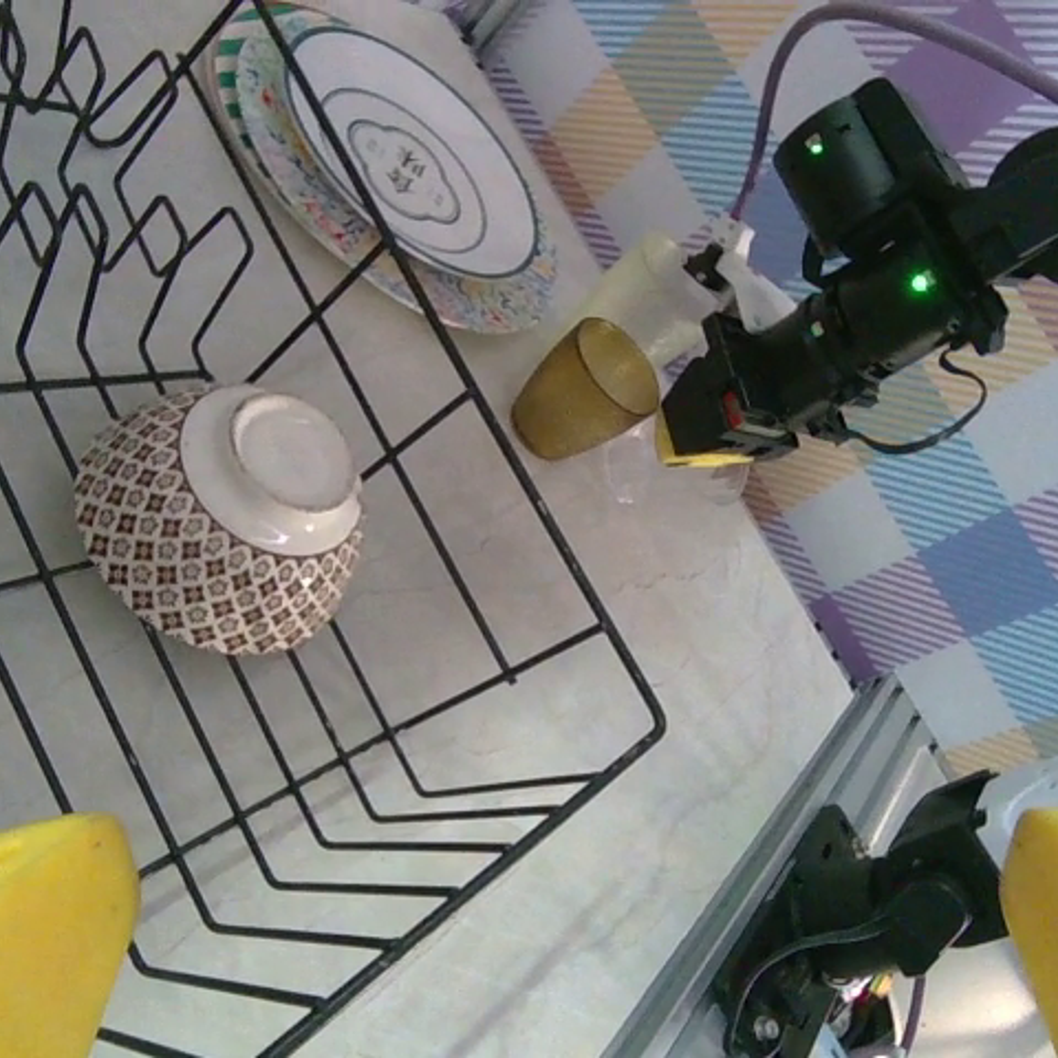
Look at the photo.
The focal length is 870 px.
Ignore everything else; how wide is the brown patterned bowl (cm)? Leave out the unit.
10.2
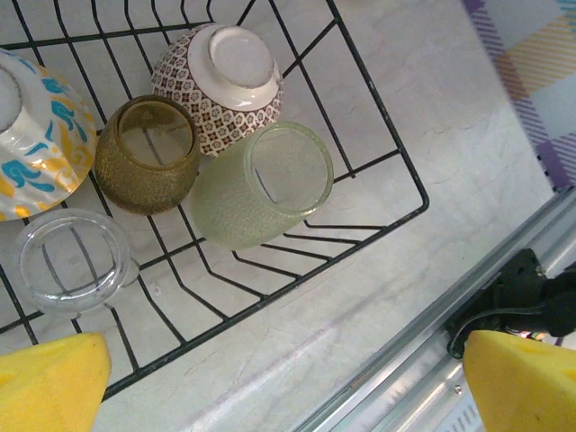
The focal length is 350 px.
Ignore everything else; how wide is the amber cup @ (147, 161) (cm)? Leave out the unit.
6.3
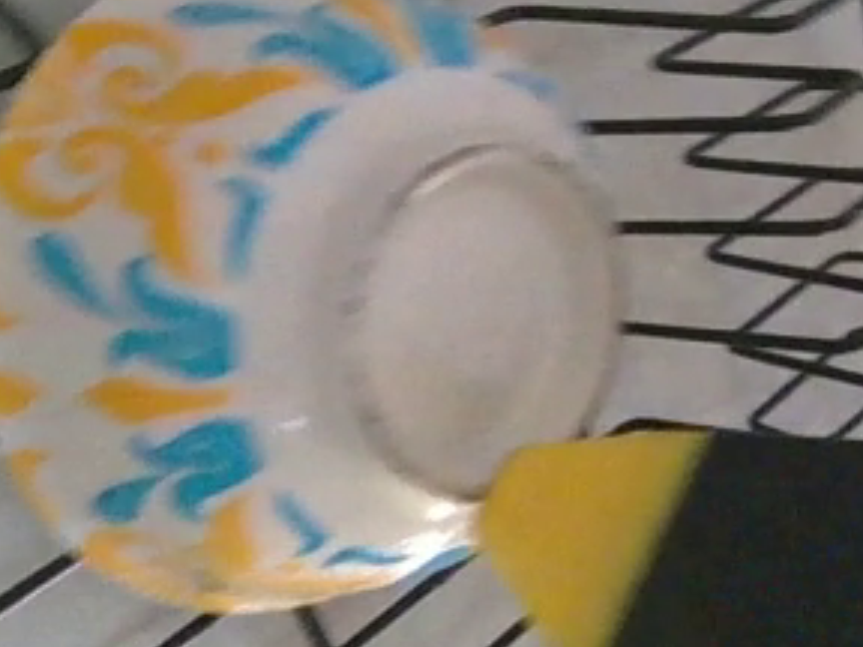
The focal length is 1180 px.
Ignore everything else; how wide is the plate @ (295, 268) (cm)? Leave out the unit.
10.2
